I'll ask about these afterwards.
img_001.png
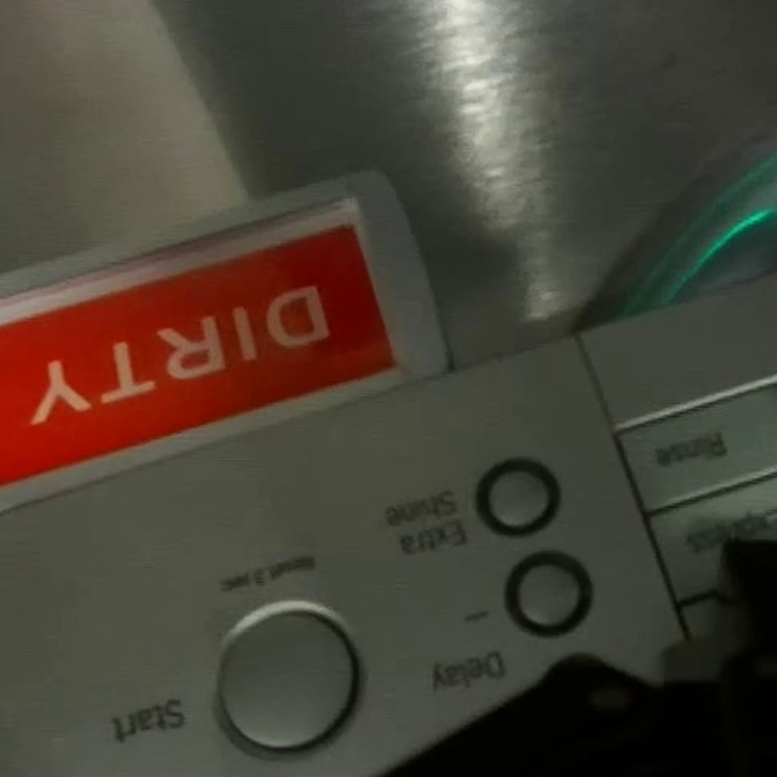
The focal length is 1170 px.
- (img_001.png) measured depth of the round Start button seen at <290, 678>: 176 mm
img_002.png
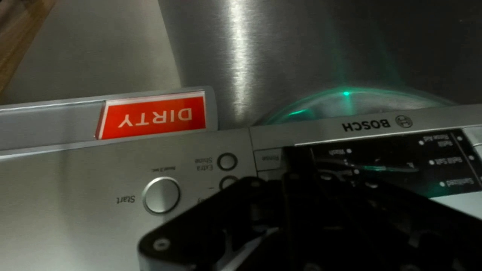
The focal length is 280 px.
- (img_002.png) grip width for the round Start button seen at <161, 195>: 23 mm
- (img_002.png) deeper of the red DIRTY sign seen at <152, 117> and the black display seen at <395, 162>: The red DIRTY sign
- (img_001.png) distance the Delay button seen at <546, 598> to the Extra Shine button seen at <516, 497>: 17 mm
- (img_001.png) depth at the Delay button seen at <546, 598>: 178 mm
